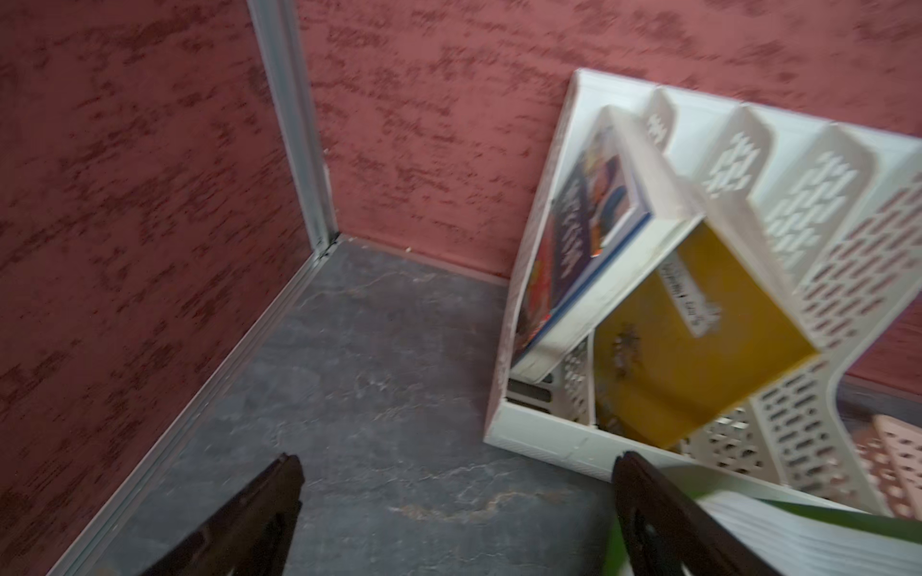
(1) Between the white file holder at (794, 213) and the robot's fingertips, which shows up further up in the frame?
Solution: the white file holder at (794, 213)
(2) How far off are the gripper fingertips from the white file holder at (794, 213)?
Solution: roughly 16.5 inches
